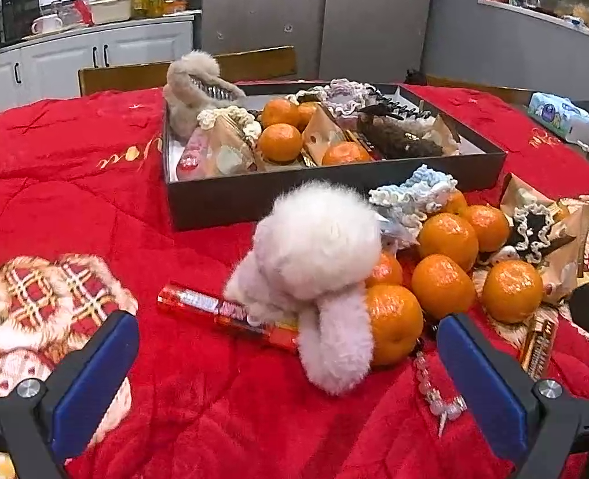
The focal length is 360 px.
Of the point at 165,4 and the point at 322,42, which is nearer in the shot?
the point at 322,42

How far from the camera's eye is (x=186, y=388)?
152 mm

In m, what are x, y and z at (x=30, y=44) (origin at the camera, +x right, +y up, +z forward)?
(-1.238, 0.873, 1.121)

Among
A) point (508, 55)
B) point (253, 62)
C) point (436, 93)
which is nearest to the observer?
point (436, 93)

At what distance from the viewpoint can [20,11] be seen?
3.504 feet

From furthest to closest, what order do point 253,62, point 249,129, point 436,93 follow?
1. point 253,62
2. point 436,93
3. point 249,129

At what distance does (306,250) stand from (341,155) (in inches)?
5.67

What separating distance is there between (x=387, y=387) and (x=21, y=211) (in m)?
0.299

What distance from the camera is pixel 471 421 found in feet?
0.469

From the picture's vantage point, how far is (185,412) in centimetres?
14.2

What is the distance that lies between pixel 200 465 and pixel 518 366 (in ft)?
0.410

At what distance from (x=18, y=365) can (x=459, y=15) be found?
1505mm

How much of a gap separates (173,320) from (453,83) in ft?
2.665

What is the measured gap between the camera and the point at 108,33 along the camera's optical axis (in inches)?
48.75

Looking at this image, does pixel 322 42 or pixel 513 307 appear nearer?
pixel 513 307

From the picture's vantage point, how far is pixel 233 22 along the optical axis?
104.4 centimetres

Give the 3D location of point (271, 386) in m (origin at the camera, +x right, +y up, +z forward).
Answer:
(-0.010, -0.070, 0.158)

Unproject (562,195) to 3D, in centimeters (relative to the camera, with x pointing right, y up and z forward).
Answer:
(31.2, 4.4, 32.5)

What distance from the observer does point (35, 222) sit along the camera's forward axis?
0.741 feet

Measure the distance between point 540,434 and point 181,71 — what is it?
33.1 cm

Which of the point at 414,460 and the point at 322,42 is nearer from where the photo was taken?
the point at 414,460

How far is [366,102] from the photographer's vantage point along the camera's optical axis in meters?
0.382

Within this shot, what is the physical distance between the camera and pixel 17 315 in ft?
0.531
